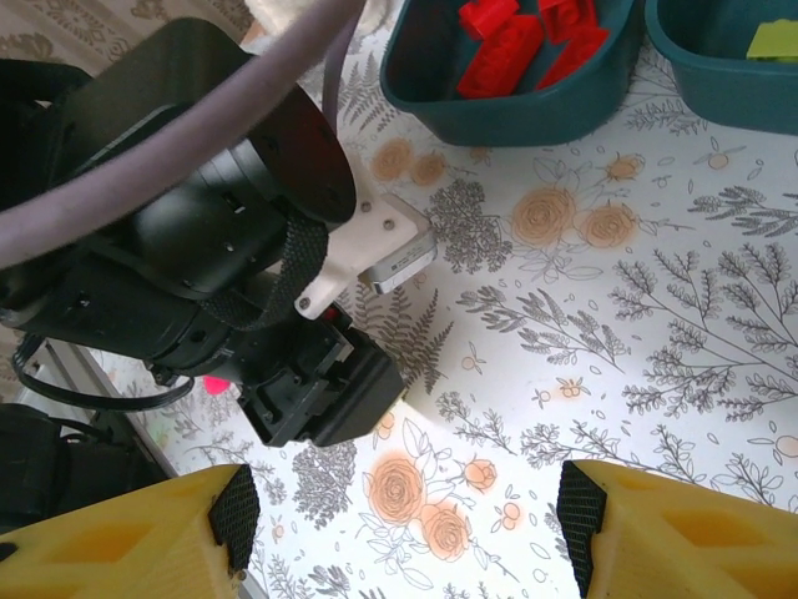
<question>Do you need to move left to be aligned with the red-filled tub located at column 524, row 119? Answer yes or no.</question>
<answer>no</answer>
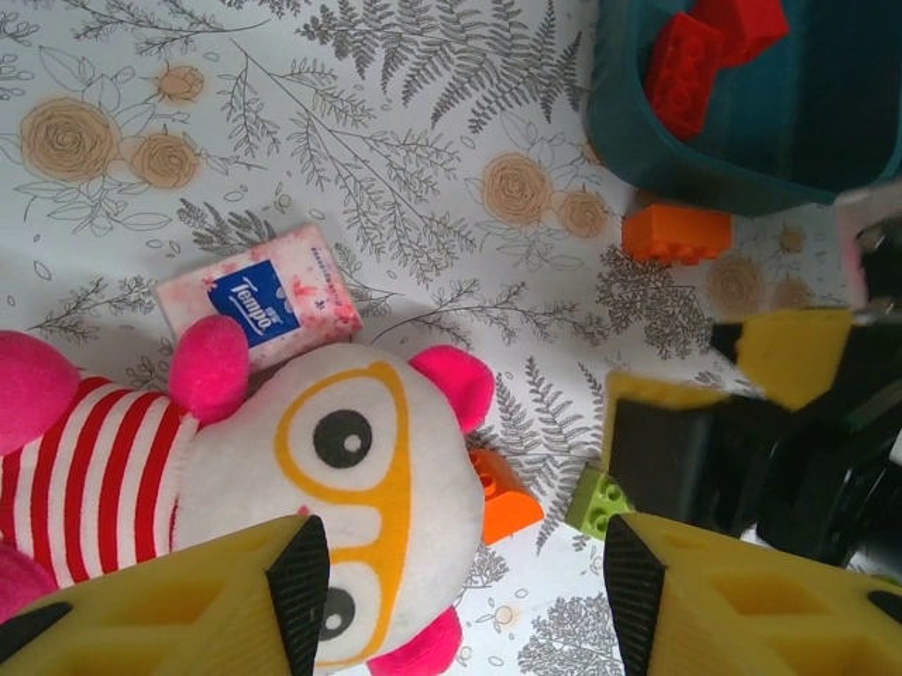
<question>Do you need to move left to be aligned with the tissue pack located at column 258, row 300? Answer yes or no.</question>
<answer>yes</answer>
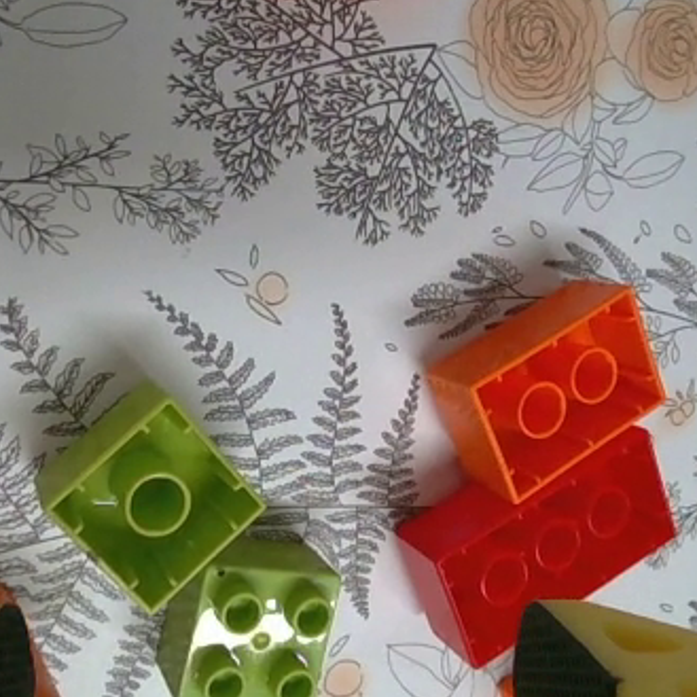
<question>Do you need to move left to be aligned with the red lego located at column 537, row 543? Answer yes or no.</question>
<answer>no</answer>
